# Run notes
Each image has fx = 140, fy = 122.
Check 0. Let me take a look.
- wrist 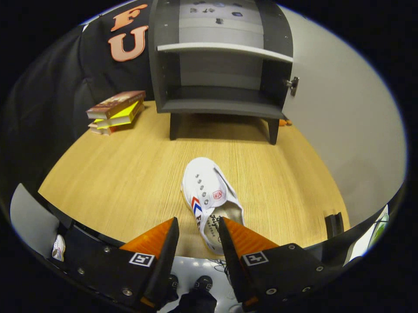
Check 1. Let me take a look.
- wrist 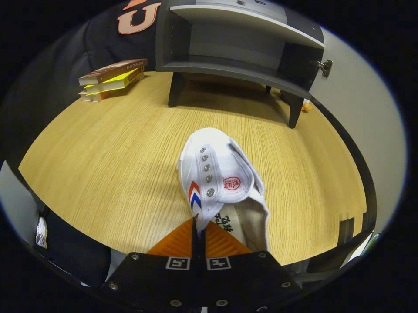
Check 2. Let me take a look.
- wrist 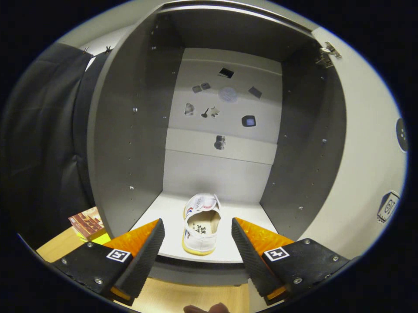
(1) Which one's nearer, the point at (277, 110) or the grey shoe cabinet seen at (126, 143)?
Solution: The grey shoe cabinet seen at (126, 143)
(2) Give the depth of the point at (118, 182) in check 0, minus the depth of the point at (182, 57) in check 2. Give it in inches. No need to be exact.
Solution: -3 inches
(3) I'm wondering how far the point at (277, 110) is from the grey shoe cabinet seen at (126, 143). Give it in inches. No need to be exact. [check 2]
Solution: 16 inches
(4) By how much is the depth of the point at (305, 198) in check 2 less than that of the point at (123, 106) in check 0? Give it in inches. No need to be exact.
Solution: 8 inches
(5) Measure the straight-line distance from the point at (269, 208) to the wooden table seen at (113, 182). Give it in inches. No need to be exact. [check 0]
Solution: 14 inches
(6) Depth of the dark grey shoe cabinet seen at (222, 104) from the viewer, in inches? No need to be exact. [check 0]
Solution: 14 inches
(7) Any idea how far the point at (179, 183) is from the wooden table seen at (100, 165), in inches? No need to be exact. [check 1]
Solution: 6 inches
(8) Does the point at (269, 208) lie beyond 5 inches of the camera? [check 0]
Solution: Yep
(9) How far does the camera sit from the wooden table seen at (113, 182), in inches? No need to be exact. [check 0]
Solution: 11 inches
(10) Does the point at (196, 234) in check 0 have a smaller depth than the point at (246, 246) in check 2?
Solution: Nope
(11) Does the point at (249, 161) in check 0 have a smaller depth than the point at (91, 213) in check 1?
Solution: Nope
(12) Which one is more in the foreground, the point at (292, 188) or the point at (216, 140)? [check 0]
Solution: The point at (292, 188)
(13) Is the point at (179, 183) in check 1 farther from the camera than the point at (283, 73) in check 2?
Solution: Nope
